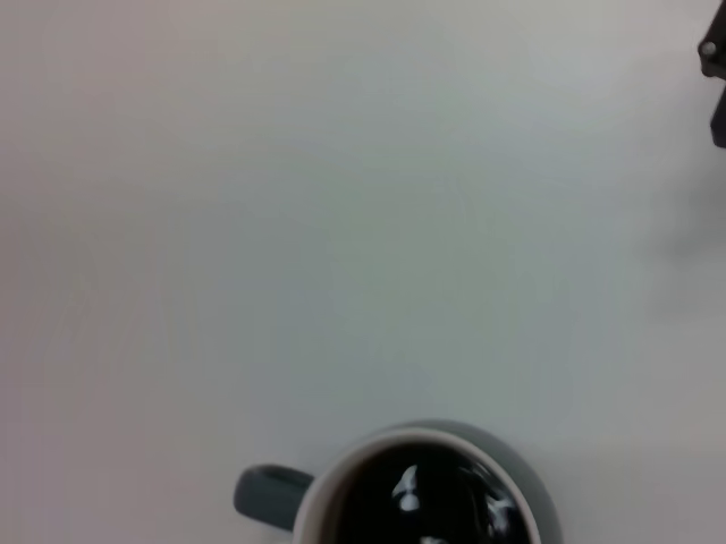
Query: Are the camera and pixel 522,430 more than 0.67 m apart? Yes or no?
Result: no
Query: If I'm looking through this camera, how far away is pixel 40,500 (meters)? Number only.
Result: 0.347
Query: How far is pixel 669,137 from me, looking through this camera (meters)? Number only.
Result: 0.317
Query: Estimate the distance between the camera and pixel 646,464. (Unit: meters) Number only.
Result: 0.284
